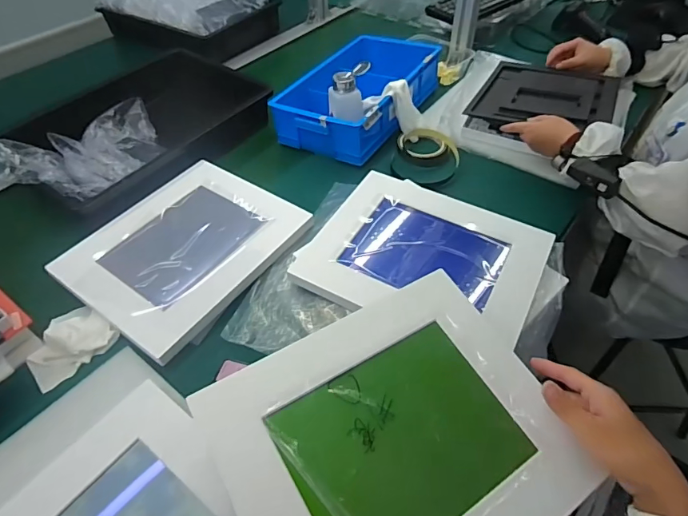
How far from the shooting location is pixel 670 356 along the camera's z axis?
46.07 inches

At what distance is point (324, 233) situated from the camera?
660 millimetres

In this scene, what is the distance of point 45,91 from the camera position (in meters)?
1.29

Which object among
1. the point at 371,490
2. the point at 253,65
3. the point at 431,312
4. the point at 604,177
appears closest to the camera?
the point at 371,490

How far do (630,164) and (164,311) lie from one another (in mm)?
681

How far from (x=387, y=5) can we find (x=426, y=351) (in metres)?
1.12

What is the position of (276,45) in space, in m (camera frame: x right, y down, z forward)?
(-0.183, -0.573, 1.205)

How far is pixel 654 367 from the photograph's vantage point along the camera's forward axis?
1.19 metres

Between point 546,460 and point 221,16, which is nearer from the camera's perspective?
point 546,460

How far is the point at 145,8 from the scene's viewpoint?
1.06 meters

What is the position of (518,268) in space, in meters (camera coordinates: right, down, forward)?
(0.233, 0.014, 0.600)

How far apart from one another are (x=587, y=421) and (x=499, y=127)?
564mm

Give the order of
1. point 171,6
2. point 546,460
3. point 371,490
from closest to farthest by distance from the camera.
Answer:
1. point 371,490
2. point 546,460
3. point 171,6

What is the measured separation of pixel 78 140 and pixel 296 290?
44.8cm

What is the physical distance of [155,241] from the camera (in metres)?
0.67

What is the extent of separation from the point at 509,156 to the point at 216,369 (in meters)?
0.61

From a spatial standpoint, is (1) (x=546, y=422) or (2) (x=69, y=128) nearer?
(1) (x=546, y=422)

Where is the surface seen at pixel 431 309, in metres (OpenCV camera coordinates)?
(0.095, 0.056, 0.484)

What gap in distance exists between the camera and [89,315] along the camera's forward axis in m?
0.60

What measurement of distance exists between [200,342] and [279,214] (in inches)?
9.16

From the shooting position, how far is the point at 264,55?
3.853ft

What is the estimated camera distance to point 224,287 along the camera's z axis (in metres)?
0.62
